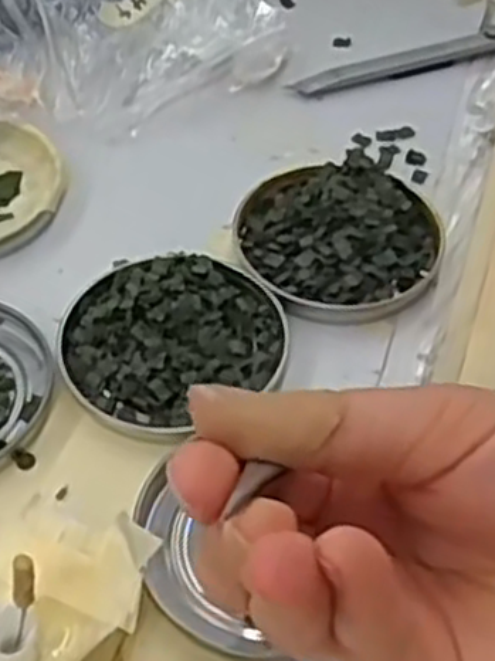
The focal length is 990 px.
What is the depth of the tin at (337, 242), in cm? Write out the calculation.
Opposite edges: (232, 242), (444, 242)
Actual size ≈ 8.1 cm
Size in the image = 444 − 232 = 212 px
Distance from the camera = focal length × actual size ÷ size in the image = 990 × 8.1 ÷ 212 = 37.8 cm
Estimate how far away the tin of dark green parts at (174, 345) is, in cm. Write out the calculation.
Opposite edges: (58, 345), (290, 345)
Actual size ≈ 8.1 cm
Size in the image = 290 − 58 = 232 px
Distance from the camera = focal length × actual size ÷ size in the image = 990 × 8.1 ÷ 232 = 34.6 cm
